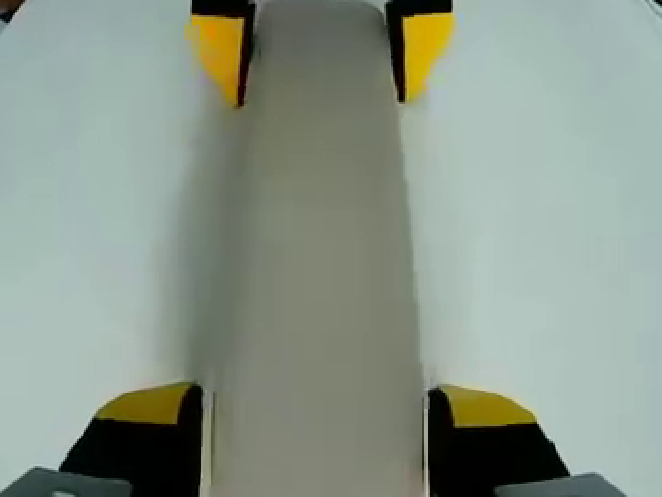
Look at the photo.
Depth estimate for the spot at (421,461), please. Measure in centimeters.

8.9 cm

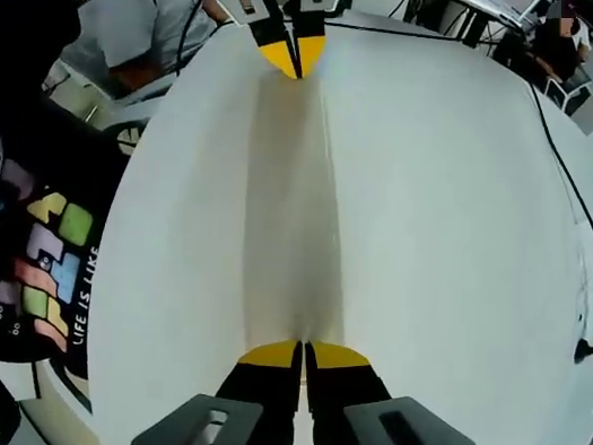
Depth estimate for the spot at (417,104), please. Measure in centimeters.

20.6 cm

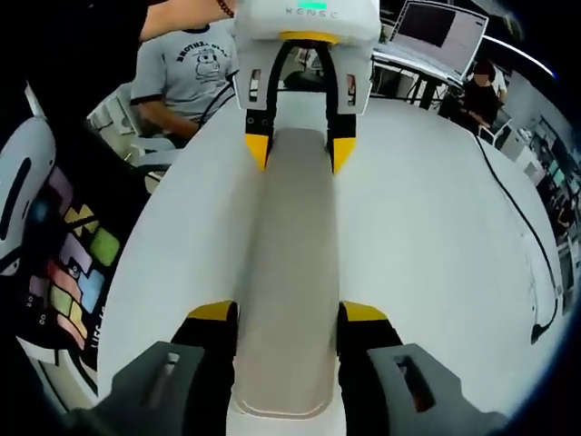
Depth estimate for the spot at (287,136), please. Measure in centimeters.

17.1 cm

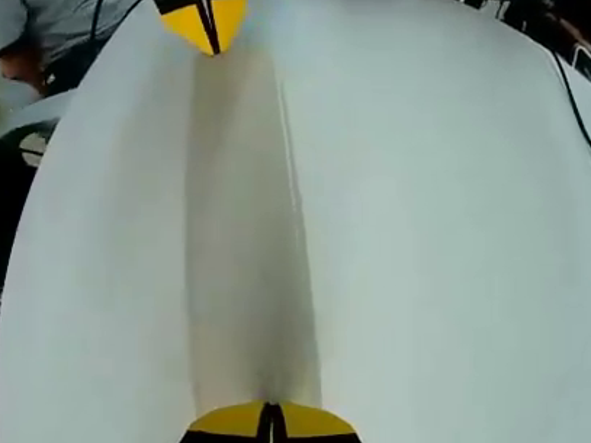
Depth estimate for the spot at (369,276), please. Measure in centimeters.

16.3 cm

